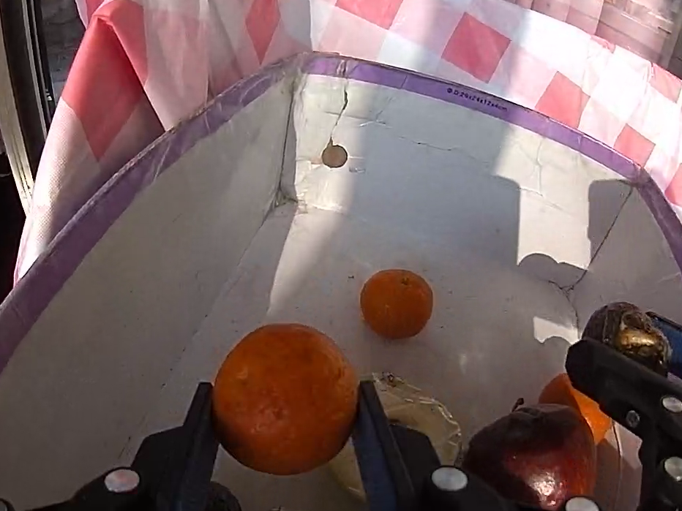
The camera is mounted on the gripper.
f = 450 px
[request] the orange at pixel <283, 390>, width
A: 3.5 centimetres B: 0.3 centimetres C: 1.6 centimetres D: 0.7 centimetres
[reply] A
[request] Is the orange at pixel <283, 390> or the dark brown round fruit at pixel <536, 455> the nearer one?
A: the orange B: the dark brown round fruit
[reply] A
